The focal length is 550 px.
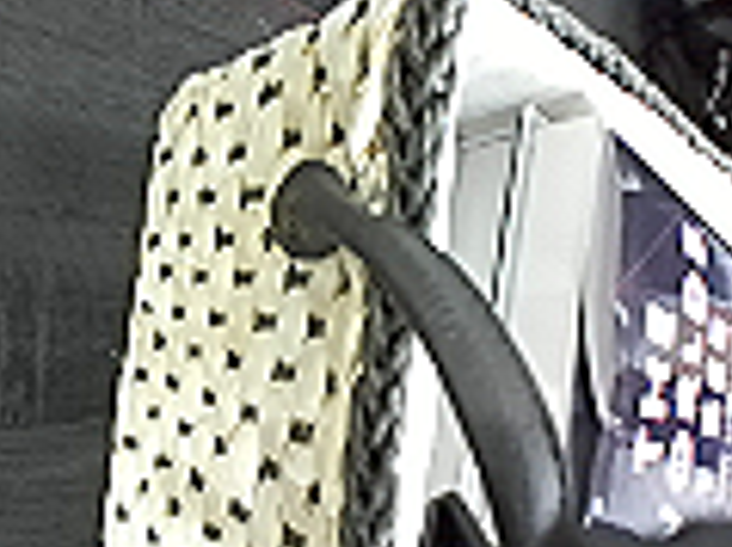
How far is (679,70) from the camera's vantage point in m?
1.715

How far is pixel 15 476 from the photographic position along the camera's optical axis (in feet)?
1.710

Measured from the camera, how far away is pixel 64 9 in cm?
59.9

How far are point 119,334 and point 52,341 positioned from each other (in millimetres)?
68

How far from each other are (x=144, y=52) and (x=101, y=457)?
18.22 inches

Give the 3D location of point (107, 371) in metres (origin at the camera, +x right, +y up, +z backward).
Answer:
(-0.275, -0.105, -0.590)

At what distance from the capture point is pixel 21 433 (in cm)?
52.9

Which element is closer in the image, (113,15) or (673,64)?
(113,15)

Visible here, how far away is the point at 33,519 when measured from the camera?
0.528 m

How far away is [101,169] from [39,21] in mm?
158

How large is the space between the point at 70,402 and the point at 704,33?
7.087ft

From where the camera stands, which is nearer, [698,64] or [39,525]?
[39,525]

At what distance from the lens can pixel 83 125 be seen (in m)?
0.599

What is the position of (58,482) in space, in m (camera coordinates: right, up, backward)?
(-0.305, -0.208, -0.545)

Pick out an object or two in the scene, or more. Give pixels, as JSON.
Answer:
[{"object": "dark loop handle", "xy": [452, 334]}, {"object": "basket", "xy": [249, 334]}]

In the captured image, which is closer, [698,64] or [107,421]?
[107,421]

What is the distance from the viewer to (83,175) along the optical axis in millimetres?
594

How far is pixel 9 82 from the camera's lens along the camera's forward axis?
1.817 feet
